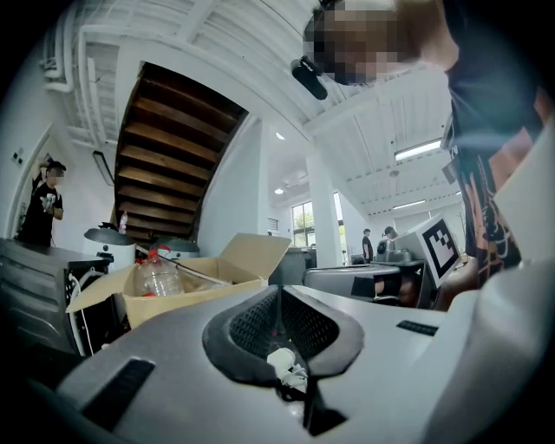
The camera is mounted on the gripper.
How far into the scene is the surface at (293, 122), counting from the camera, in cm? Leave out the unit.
133

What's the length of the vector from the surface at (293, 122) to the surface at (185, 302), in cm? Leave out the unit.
182

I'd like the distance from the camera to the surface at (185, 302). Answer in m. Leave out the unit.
0.34

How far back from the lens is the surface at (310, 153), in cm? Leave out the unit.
178

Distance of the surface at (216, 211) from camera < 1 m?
no

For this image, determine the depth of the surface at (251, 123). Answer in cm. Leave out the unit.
147

